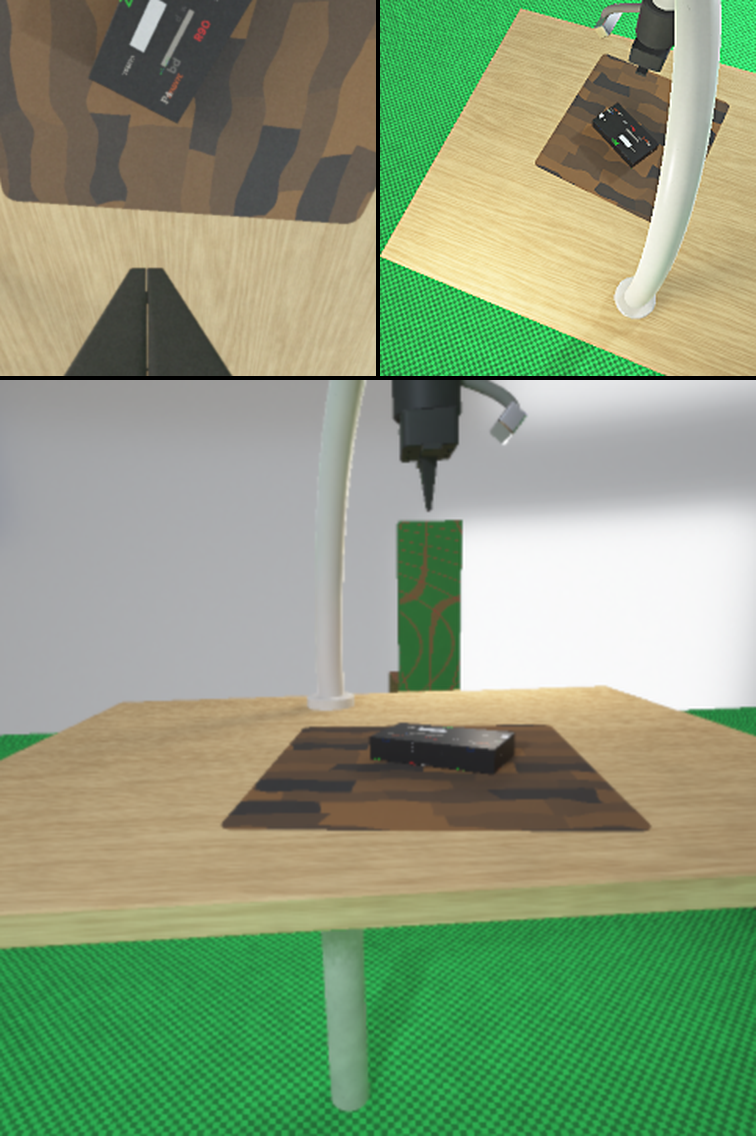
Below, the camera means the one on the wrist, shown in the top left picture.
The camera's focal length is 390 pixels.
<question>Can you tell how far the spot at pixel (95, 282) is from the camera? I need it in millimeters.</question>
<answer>That's 519 mm.</answer>
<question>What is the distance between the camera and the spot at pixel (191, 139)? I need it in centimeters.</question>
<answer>About 40.9 cm from the camera.</answer>
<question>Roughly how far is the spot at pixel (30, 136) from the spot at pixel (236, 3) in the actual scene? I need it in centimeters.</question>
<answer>~22.9 cm</answer>
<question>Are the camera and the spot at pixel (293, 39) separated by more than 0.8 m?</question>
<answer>Nope</answer>
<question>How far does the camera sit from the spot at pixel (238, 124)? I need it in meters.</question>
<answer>The camera is 0.403 m from the spot at pixel (238, 124).</answer>
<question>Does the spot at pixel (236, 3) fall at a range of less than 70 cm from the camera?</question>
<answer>Yep</answer>
